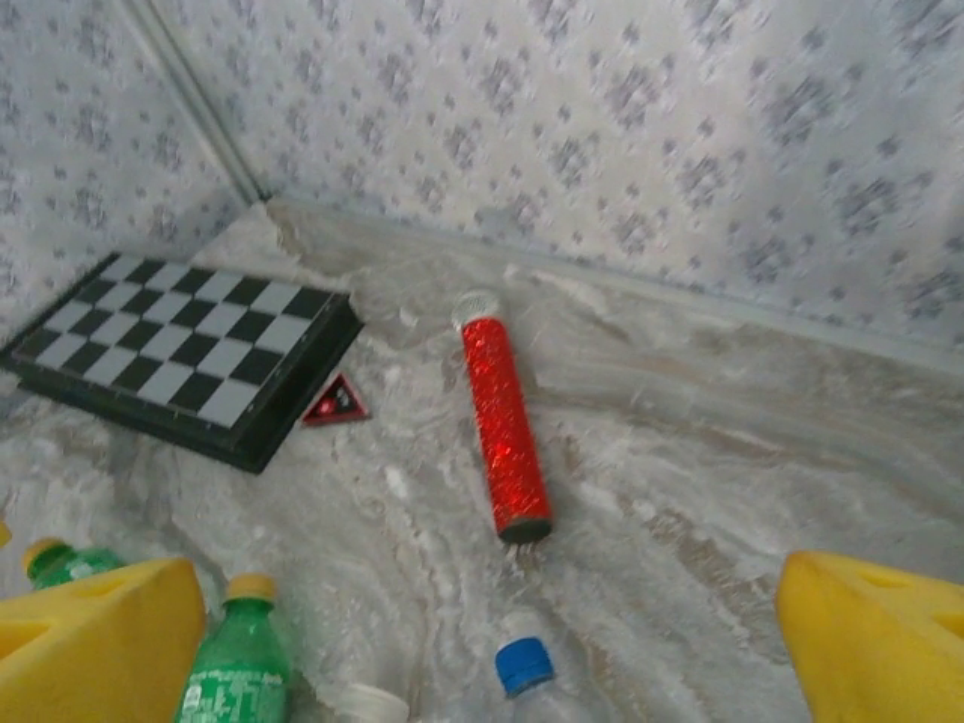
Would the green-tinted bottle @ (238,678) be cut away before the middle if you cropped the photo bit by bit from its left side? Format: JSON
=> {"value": "yes"}
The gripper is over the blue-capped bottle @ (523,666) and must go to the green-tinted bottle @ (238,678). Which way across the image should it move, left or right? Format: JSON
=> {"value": "left"}
